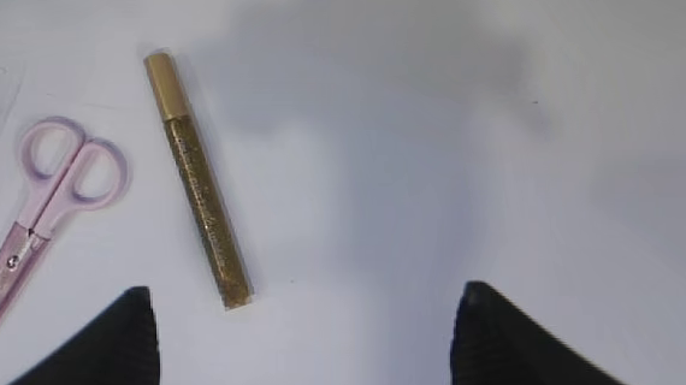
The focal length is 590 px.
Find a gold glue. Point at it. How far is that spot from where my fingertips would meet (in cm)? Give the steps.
Where the fingertips would meet: pixel (303, 300), depth: about 12.1 cm
Gold glue: pixel (199, 183), depth: about 28.5 cm
Ahead = object depth - fingertip depth = 28.5 - 12.1 = 16.4 cm
Right of the fingertips: about -5.2 cm
Down from the fingertips: about -2.2 cm
Straight-line distance = sqrt(ahead^2 + right^2 + down^2) = sqrt(16.4^2 + (-5.2)^2 + (-2.2)^2) = 17.3 cm
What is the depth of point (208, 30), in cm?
29.4
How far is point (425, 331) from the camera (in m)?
0.30
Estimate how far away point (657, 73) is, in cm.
29.7
